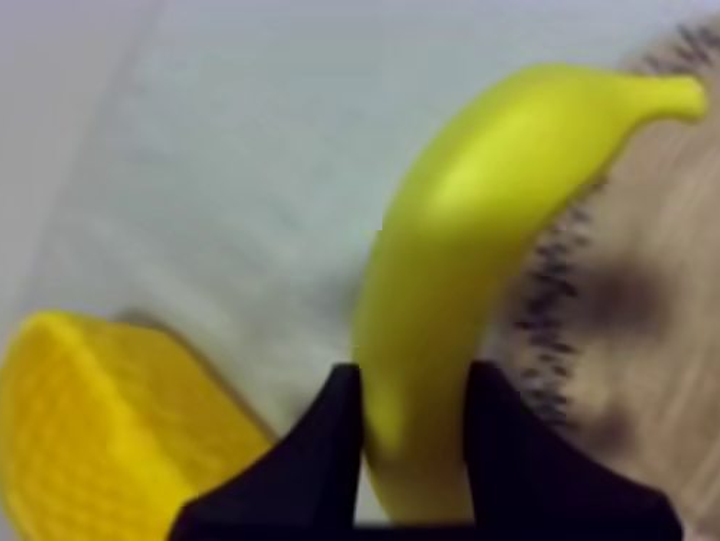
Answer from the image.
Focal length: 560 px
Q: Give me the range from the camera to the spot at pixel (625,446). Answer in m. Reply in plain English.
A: Approximately 0.249 m.
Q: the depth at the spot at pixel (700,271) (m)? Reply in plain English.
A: 0.236 m.
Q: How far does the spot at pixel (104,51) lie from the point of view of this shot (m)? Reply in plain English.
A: Maybe 0.384 m.
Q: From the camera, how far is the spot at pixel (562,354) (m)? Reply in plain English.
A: Around 0.259 m.
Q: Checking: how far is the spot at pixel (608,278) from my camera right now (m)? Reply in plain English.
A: Somewhere near 0.251 m.
